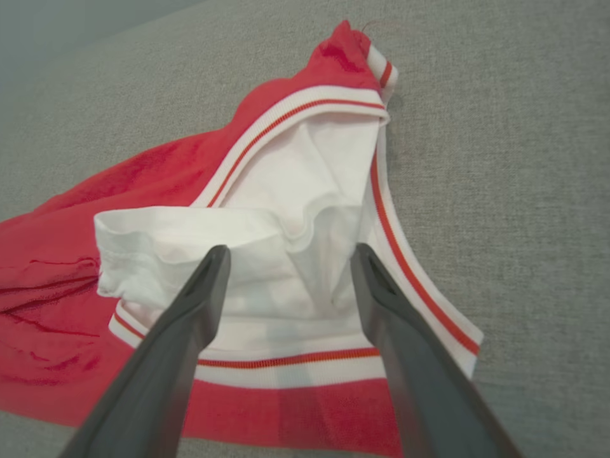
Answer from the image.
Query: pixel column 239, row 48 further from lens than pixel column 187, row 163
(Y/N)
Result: Y
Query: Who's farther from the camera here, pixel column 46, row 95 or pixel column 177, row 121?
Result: pixel column 46, row 95
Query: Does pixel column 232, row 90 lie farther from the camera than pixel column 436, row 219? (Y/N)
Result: Y
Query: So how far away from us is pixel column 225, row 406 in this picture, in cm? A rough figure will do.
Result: 14 centimetres
